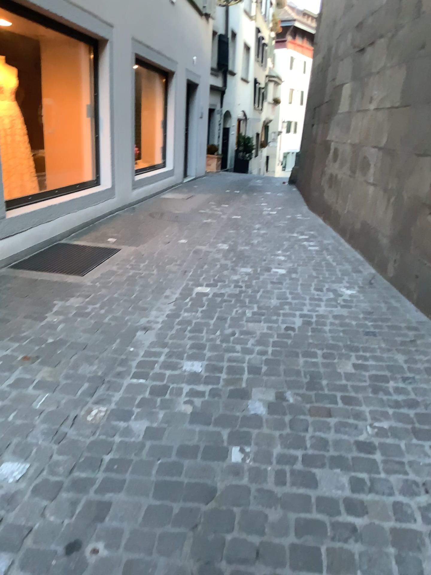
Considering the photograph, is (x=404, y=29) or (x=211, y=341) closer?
(x=211, y=341)

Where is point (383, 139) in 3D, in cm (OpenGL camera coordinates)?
(154, 129, -435)

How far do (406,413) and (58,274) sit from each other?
2.66m

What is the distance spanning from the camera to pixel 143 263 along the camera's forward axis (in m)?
4.08

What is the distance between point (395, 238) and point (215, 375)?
2.29 meters

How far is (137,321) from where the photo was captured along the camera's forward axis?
2951 millimetres

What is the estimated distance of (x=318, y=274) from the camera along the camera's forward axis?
12.8 feet

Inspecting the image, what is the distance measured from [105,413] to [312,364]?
42.2 inches

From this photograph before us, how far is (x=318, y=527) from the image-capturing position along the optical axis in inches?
58.3

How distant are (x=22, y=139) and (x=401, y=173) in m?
3.13

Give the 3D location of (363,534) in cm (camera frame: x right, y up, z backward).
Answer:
(46, -78, -146)

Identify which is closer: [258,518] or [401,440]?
[258,518]

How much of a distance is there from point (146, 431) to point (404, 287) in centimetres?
246

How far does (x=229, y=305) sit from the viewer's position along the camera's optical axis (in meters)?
3.21

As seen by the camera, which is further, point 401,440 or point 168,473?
point 401,440

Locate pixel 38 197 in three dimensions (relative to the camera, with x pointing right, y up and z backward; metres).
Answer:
(-1.59, 0.75, -4.30)

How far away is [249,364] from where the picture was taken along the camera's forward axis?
2.47 m

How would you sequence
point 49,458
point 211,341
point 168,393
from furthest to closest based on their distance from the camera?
point 211,341
point 168,393
point 49,458

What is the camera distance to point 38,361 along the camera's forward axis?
242cm

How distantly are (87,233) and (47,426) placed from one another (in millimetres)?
3269

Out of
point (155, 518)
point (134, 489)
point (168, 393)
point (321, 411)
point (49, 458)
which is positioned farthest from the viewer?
point (168, 393)

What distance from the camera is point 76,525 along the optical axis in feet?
4.89

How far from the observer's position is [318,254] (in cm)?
450
